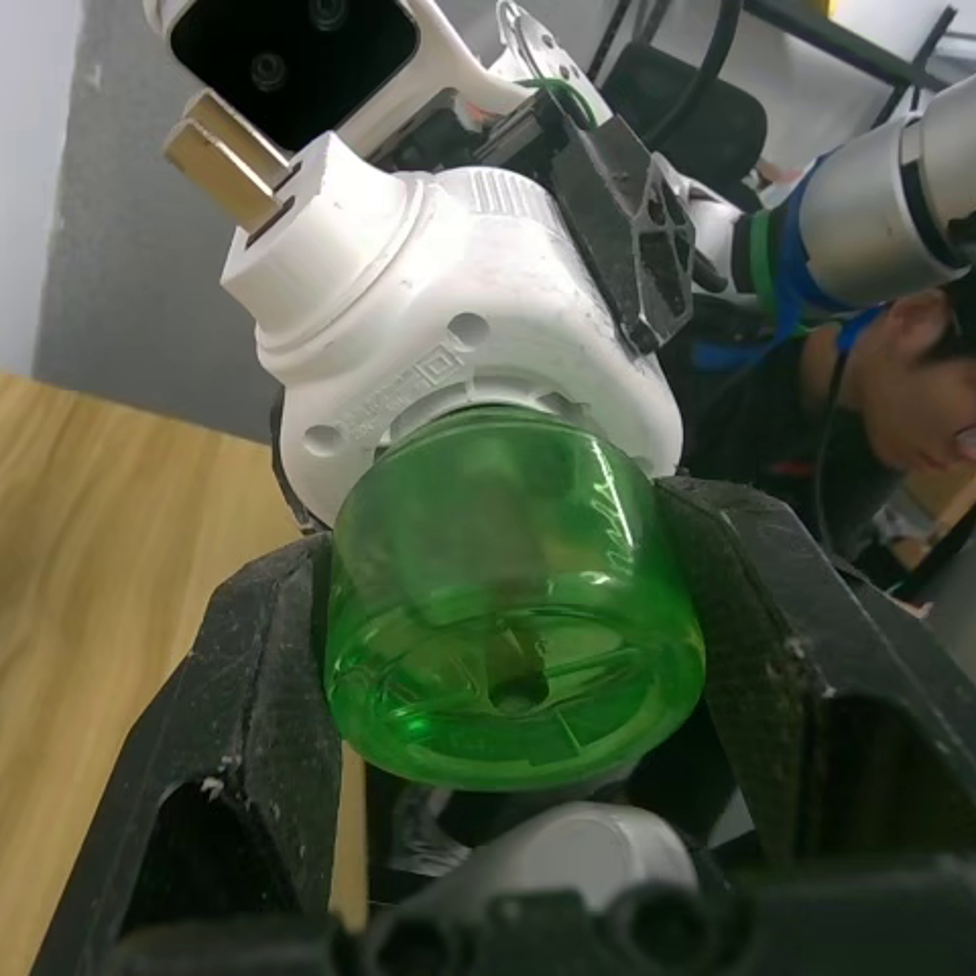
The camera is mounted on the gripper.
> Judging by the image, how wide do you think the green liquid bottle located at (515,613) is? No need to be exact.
4 centimetres
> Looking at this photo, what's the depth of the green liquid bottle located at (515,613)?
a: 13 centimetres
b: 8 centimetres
b
